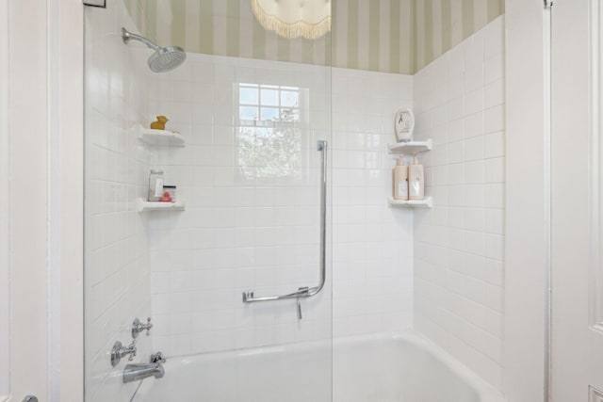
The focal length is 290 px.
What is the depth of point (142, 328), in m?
1.16
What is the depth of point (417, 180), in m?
1.56
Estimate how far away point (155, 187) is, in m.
1.19
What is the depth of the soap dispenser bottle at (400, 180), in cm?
159.9
